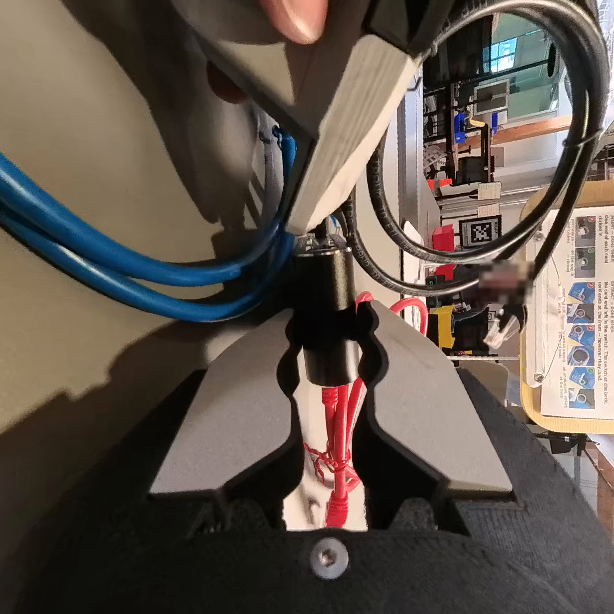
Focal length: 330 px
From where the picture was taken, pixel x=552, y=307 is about 42.8 cm away.
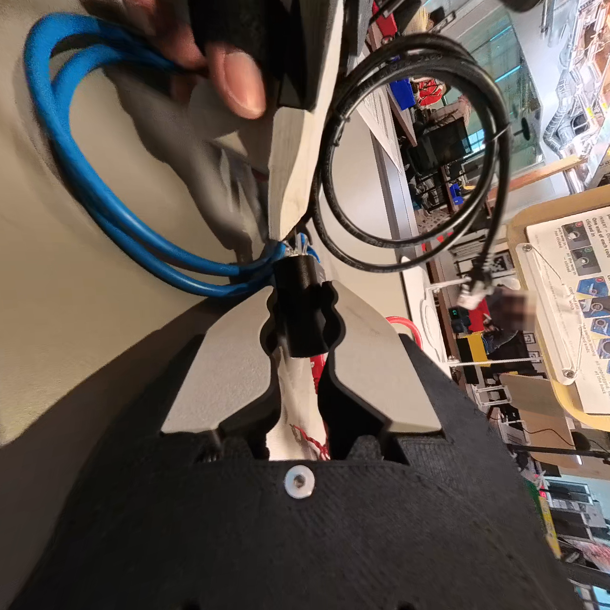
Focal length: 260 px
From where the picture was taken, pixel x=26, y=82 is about 9.8 cm away.
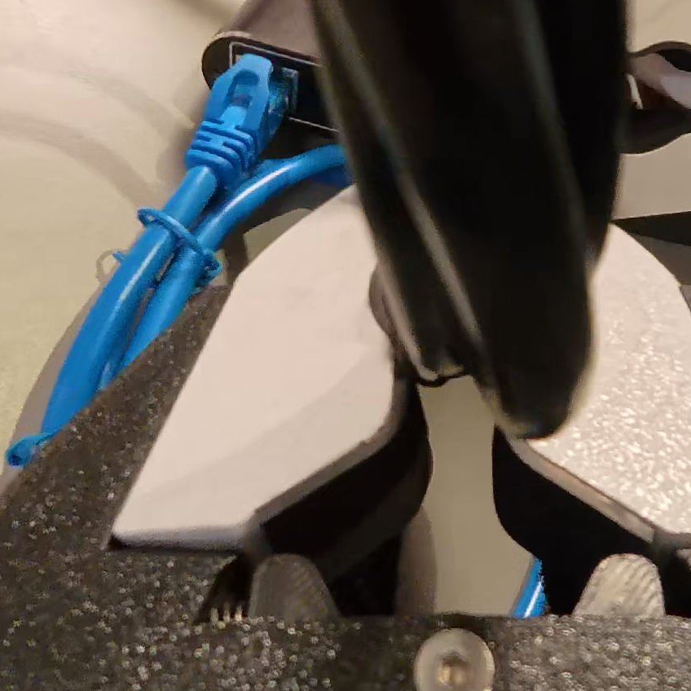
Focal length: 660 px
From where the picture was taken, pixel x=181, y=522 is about 7.2 cm away.
